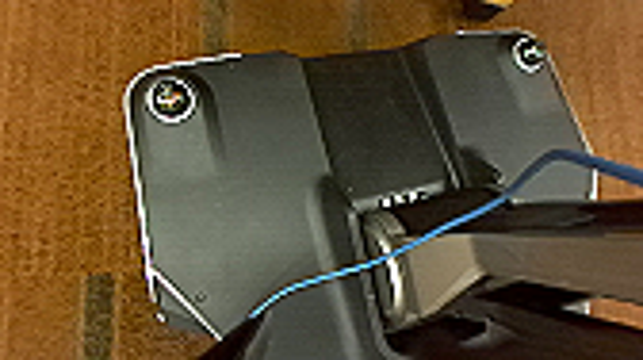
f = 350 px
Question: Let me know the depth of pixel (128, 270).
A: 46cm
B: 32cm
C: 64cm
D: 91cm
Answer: C

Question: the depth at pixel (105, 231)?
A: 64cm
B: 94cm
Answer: A

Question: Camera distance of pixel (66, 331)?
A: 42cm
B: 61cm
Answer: B

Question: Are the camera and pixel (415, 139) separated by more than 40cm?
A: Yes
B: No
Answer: A

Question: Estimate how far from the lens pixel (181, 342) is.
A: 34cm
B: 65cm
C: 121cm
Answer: B

